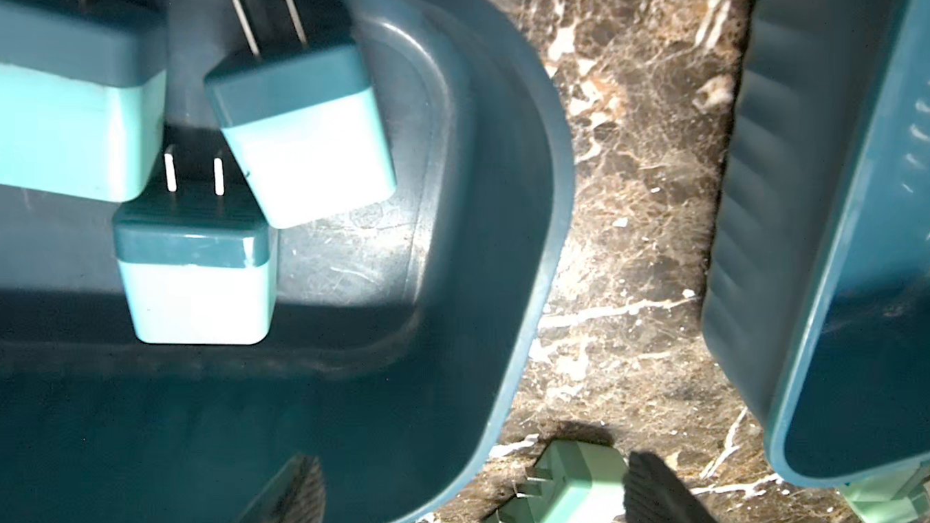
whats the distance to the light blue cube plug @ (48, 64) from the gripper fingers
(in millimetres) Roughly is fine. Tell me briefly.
roughly 127 mm
